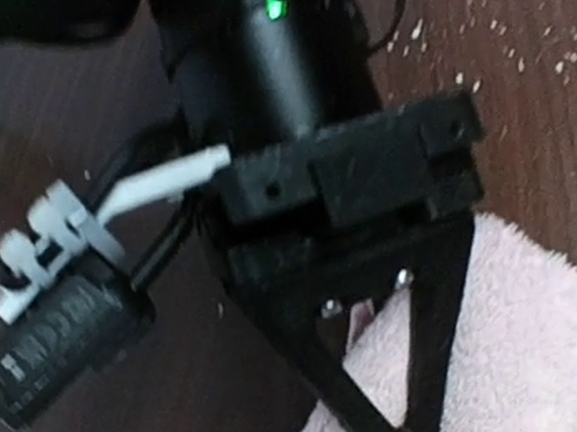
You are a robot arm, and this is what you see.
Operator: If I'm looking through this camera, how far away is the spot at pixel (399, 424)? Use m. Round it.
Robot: 0.16 meters
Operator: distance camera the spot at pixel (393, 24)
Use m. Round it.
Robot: 0.29 meters
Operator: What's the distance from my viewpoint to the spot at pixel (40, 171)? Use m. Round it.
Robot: 0.40 meters
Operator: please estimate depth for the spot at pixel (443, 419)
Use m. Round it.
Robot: 0.16 meters
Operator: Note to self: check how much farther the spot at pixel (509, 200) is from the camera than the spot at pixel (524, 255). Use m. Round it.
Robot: 0.07 meters
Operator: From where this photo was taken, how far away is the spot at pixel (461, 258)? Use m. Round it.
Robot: 0.15 meters
